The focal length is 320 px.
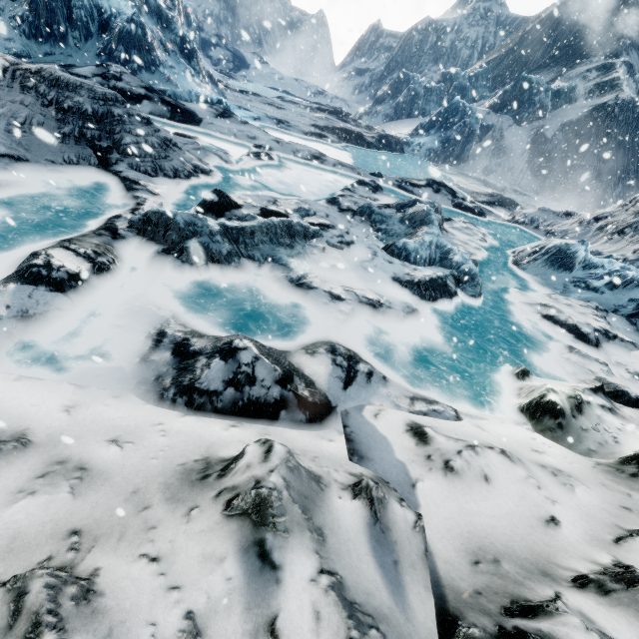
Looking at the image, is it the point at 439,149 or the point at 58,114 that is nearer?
the point at 58,114

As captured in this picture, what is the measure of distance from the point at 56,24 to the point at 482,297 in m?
24.0

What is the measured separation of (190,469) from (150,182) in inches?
310

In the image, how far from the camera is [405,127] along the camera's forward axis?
136ft

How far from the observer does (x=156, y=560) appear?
1.84m

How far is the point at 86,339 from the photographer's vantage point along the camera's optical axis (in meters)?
4.11

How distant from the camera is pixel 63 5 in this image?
53.2 feet

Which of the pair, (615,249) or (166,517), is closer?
(166,517)

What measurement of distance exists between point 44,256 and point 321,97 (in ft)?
237

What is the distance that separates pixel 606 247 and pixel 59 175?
21.9m

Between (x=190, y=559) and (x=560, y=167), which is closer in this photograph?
(x=190, y=559)

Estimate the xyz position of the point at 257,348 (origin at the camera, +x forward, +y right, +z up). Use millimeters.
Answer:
(3852, -752, -355)

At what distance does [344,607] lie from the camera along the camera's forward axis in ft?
5.95

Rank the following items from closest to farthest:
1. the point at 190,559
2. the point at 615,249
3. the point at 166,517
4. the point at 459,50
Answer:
the point at 190,559, the point at 166,517, the point at 615,249, the point at 459,50

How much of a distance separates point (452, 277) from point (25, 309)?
8430 millimetres

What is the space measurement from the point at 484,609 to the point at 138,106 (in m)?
18.8

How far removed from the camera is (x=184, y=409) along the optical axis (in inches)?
138

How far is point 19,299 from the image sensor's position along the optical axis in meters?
3.95

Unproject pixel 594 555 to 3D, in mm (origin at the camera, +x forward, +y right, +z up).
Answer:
(2646, 2278, -1956)

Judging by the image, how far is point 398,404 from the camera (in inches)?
174

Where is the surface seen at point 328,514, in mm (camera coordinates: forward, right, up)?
(2393, 71, -1462)

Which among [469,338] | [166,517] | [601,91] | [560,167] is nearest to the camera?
[166,517]

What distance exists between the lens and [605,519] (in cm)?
308
